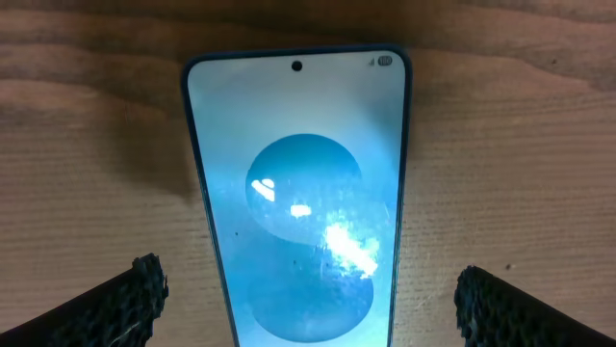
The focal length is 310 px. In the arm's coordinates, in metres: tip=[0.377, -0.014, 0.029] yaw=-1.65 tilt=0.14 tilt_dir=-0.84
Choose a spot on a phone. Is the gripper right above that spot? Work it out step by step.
Phone: at (298, 112)
Where the gripper would land: (301, 232)
Gap right in the picture ≈ -0.001 m
Gap up in the picture ≈ 0.048 m
Picture right, in the arm's axes = (cos(yaw), sin(yaw)) = (cos(-1.65), sin(-1.65)) = (-0.079, -0.997)
Picture up, in the arm's axes = (-sin(yaw), cos(yaw)) = (0.997, -0.079)
Move = gap right · picture right + gap up · picture up = -0.001 · (-0.079, -0.997) + 0.048 · (0.997, -0.079) = (0.048, -0.003) m
Target = tip + move = (0.377, -0.014) + (0.048, -0.003) = (0.425, -0.017) m
Distance to move = √(0.048² + (-0.003)²) = 0.048 m
Lined up (within 0.02 m)? 0.048 ≥ 0.02, so no
